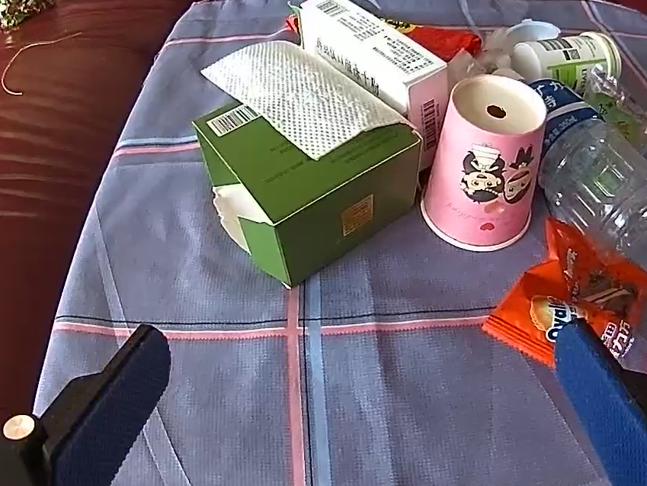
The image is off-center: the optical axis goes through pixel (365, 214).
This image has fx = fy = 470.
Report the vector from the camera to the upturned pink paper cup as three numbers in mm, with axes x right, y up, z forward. 62, 18, 234
